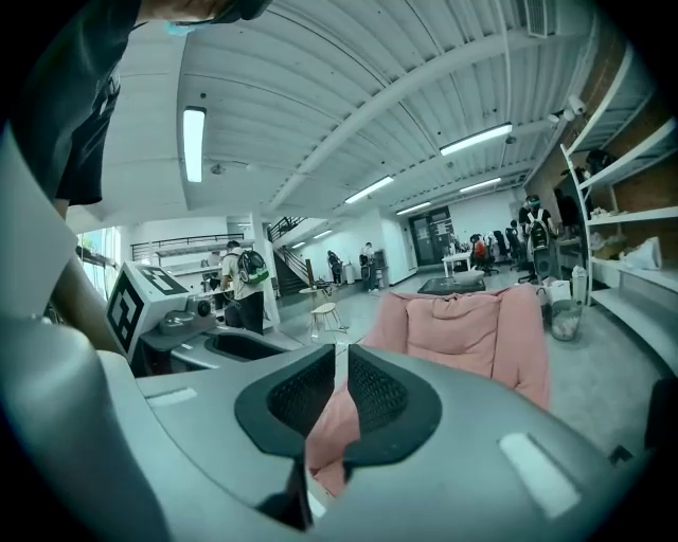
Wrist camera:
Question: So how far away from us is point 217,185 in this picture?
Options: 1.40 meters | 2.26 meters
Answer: 2.26 meters

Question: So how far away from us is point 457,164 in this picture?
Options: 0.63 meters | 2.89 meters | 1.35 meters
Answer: 2.89 meters

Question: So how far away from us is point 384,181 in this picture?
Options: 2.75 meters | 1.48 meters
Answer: 2.75 meters

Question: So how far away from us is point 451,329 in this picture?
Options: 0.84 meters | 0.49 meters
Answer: 0.49 meters

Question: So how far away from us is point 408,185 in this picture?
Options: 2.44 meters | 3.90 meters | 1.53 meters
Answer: 3.90 meters

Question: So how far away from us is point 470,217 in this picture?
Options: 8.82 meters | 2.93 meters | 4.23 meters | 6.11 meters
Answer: 4.23 meters

